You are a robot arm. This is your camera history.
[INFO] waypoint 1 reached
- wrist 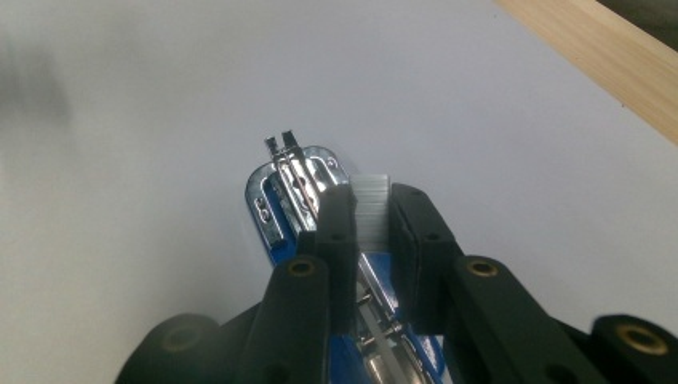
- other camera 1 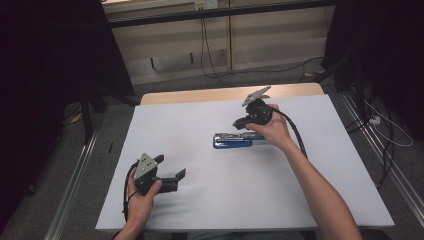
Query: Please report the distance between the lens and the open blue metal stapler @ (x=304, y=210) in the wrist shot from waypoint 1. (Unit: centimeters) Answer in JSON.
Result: {"result_cm": 16.2}
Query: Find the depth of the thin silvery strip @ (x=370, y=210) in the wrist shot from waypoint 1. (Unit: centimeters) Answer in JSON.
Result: {"result_cm": 9.5}
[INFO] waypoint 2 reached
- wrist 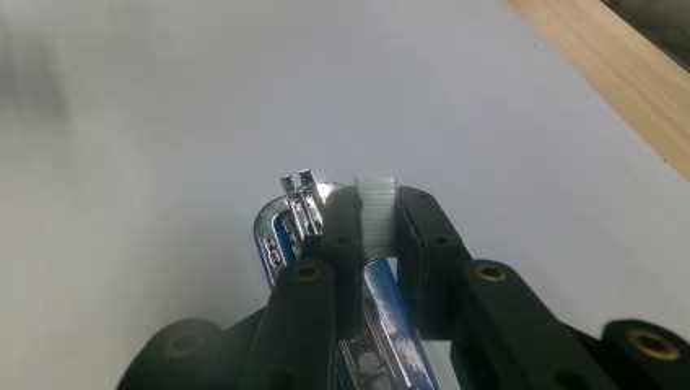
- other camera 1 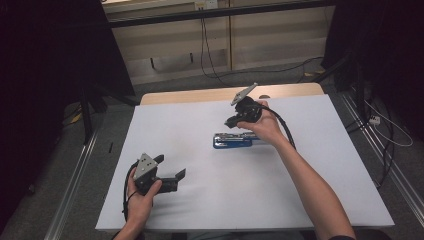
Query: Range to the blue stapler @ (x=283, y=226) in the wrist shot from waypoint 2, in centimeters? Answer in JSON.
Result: {"result_cm": 17.1}
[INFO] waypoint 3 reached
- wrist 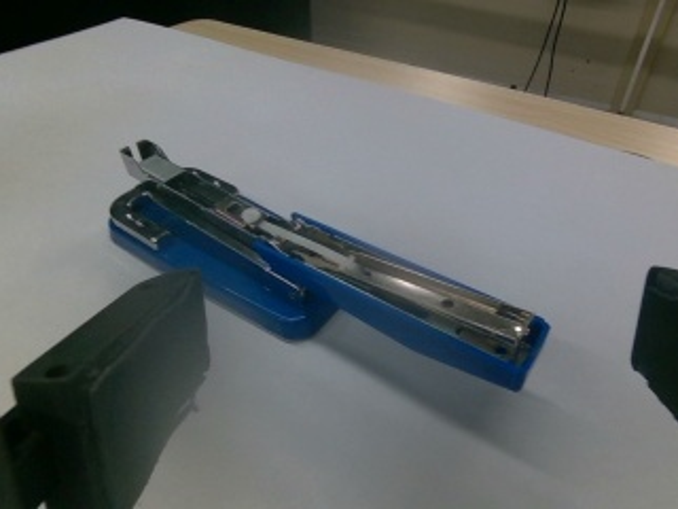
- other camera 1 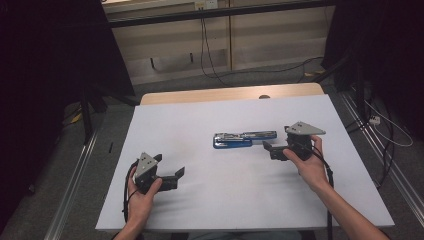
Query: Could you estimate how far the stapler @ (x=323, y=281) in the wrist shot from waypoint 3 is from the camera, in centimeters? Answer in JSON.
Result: {"result_cm": 17.4}
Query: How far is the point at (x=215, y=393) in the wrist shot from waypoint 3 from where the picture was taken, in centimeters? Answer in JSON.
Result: {"result_cm": 17.5}
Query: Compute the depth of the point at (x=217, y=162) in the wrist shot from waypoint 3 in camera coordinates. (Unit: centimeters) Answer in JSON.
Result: {"result_cm": 29.7}
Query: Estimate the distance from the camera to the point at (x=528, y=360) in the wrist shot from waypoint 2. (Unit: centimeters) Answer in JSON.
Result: {"result_cm": 4.9}
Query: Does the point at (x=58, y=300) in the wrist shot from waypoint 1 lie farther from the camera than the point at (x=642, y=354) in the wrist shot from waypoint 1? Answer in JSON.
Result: {"result": true}
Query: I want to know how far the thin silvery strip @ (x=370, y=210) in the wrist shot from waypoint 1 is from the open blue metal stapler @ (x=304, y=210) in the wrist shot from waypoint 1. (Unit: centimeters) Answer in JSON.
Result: {"result_cm": 7.1}
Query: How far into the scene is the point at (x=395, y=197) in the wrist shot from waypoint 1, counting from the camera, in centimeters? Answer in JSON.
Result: {"result_cm": 9.5}
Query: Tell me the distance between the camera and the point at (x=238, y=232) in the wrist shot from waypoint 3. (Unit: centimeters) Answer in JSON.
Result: {"result_cm": 20.1}
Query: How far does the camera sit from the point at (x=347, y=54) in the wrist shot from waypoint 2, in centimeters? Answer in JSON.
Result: {"result_cm": 24.9}
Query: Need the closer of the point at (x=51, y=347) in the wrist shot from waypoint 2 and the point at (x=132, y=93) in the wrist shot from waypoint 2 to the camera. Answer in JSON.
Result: {"result": "point at (x=51, y=347) in the wrist shot from waypoint 2"}
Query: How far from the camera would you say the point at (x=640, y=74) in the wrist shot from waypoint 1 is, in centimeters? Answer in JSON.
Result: {"result_cm": 25.7}
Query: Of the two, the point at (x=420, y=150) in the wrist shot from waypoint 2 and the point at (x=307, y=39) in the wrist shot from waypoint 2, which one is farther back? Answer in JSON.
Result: {"result": "point at (x=307, y=39) in the wrist shot from waypoint 2"}
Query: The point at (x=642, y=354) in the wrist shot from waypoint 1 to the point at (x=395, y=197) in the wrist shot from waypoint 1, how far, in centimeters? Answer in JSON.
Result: {"result_cm": 5.7}
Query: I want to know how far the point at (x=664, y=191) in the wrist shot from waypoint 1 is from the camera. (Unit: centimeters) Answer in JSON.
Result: {"result_cm": 18.8}
